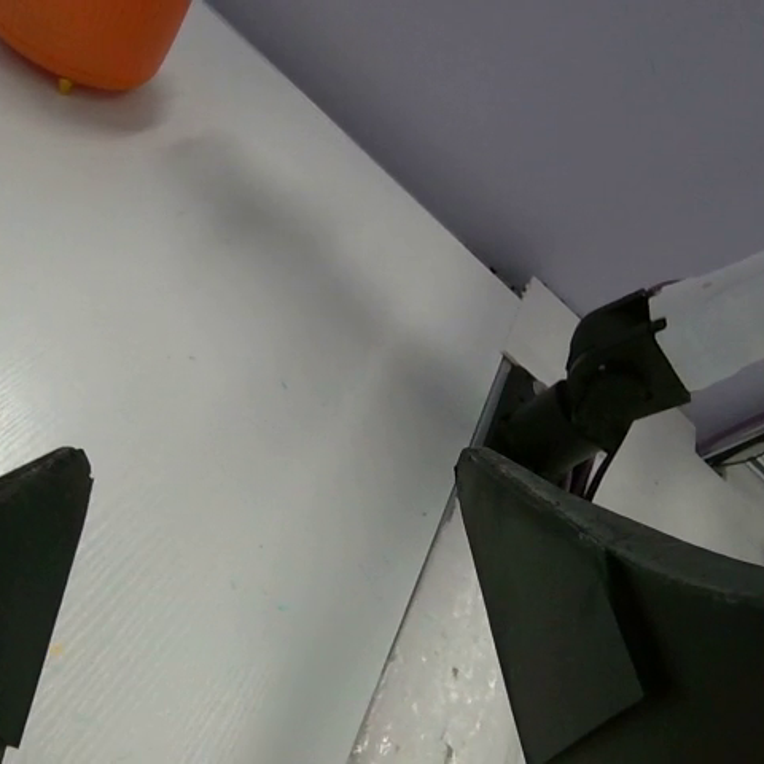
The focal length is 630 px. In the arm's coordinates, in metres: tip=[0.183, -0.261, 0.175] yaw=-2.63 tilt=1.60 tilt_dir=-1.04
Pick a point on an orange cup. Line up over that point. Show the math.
Orange cup: pixel (97, 43)
Where the gripper would land: (82, 657)
Error right in the image ≈ -0.093 m (measured parallel to the ground, though from here the point appears right of the landing spot)
Error up in the image ≈ 0.376 m
Image right, in the arm's axes = (cos(yaw), sin(yaw)) = (cos(-2.63), sin(-2.63)) = (-0.872, -0.490)
Image up, in the arm's axes = (-sin(yaw), cos(yaw)) = (0.490, -0.872)
Move = error right × image right + error up × image up = -0.093 × (-0.872, -0.490) + 0.376 × (0.490, -0.872) = (0.265, -0.282) m
Goal = tip + move = (0.183, -0.261) + (0.265, -0.282) = (0.448, -0.543) m
Distance to move = √(0.265² + (-0.282)²) = 0.387 m
Lined up already (within 0.02 m)? 0.387 ≥ 0.02, so no
